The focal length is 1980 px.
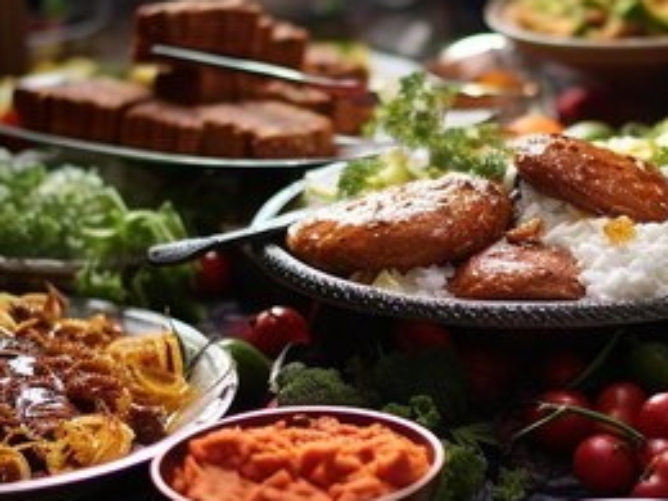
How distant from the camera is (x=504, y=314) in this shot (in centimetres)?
252

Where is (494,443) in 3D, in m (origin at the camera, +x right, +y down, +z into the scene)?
(0.20, 0.24, 2.50)

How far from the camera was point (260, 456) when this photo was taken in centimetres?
223

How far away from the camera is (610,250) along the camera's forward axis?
2647 millimetres

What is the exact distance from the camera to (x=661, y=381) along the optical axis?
2558 mm

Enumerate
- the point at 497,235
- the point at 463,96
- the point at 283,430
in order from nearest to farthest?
the point at 283,430 < the point at 497,235 < the point at 463,96

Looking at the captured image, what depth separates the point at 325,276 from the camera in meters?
2.68

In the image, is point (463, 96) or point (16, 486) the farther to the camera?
point (463, 96)

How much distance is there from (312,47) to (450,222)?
4.58ft

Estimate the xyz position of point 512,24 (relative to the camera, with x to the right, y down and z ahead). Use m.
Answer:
(0.34, -0.43, 3.79)

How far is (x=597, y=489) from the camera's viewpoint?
7.91 feet

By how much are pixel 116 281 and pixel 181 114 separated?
0.55m

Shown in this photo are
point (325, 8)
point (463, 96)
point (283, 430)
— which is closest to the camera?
point (283, 430)

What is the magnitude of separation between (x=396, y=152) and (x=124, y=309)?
0.50 meters

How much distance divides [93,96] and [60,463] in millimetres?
1232

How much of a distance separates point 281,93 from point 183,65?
0.59 ft

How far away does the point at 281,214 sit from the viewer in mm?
3026

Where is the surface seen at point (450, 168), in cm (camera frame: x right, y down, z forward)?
(18, -12, 299)

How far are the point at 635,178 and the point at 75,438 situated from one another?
880 millimetres

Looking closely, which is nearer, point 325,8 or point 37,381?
point 37,381

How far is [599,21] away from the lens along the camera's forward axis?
3699 millimetres

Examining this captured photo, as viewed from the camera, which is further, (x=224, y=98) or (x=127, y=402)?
(x=224, y=98)

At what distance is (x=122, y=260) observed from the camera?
10.2ft
